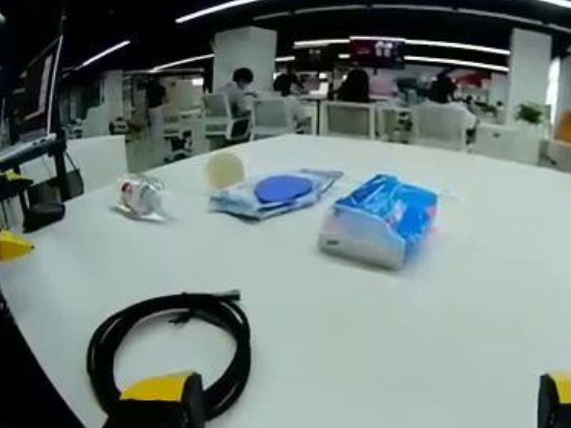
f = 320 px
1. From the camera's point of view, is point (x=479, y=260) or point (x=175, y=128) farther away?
point (x=175, y=128)
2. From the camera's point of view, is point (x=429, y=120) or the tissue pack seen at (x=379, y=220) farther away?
point (x=429, y=120)
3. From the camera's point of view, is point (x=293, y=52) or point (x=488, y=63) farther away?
point (x=293, y=52)
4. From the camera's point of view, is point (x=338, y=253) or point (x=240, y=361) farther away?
point (x=338, y=253)
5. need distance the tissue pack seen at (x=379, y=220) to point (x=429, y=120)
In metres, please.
2.7
